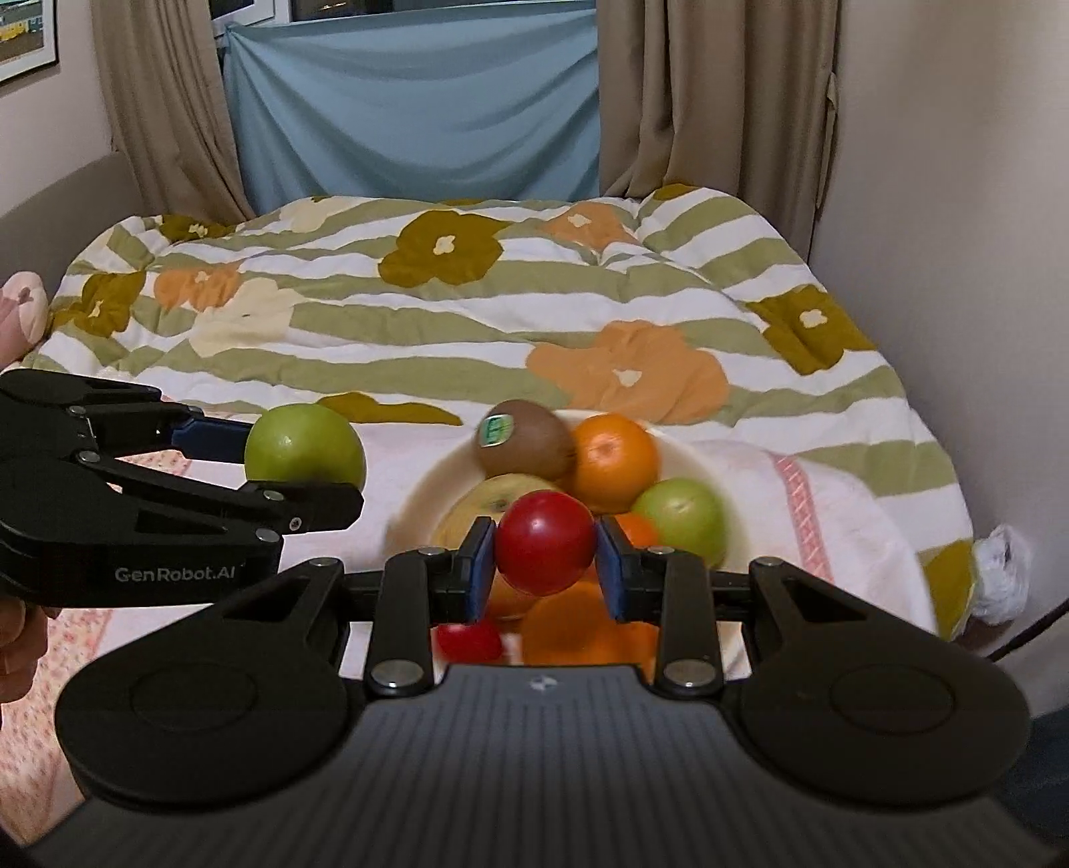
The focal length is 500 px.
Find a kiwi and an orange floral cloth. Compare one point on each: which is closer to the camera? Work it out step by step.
Kiwi: at (521, 435), depth ≈ 26.5 cm
Orange floral cloth: at (640, 368), depth ≈ 69.2 cm
Comparison: 26.5 < 69.2
Closer: kiwi
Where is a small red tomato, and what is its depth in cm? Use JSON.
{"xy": [547, 537], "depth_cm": 12.9}
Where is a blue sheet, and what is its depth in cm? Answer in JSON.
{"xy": [466, 101], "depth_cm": 121.3}
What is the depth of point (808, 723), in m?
0.043
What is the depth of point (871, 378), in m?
0.605
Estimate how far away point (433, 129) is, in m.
1.263
